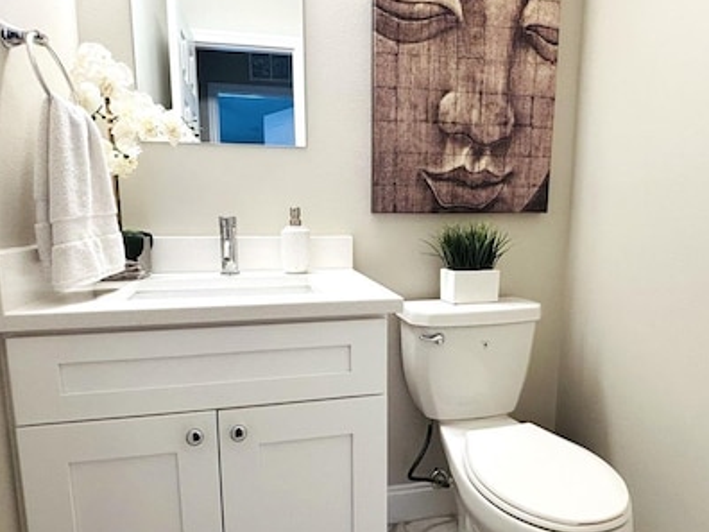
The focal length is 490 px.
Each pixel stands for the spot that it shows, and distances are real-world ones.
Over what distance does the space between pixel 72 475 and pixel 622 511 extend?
1.07m

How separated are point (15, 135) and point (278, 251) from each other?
68cm

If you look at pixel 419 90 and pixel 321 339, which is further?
pixel 419 90

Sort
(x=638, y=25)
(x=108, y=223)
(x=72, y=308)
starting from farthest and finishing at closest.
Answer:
(x=638, y=25) > (x=108, y=223) > (x=72, y=308)

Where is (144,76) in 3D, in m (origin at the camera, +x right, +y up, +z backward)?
(-0.57, 0.51, -1.37)

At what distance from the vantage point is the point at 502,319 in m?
1.36

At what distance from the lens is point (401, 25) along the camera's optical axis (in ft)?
4.79

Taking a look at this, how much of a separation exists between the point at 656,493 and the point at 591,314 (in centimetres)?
54

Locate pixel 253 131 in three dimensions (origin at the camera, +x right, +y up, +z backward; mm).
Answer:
(-289, 383, -1440)

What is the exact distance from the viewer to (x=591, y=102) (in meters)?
1.55

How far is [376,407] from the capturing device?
1036mm

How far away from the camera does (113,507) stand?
929 millimetres

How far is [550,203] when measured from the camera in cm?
166

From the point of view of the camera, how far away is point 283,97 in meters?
1.45

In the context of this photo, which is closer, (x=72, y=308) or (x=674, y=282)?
(x=72, y=308)

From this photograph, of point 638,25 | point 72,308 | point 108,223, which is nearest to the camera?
point 72,308

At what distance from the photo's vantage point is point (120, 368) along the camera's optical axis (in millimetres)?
913

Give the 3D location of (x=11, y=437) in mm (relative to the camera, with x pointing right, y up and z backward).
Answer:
(-625, -316, -898)

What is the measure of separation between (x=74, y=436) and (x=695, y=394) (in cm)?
138

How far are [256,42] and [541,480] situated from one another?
1355 millimetres

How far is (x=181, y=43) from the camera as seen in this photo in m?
1.40

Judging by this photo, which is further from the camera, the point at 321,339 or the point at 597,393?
the point at 597,393

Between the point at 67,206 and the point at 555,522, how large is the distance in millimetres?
1112
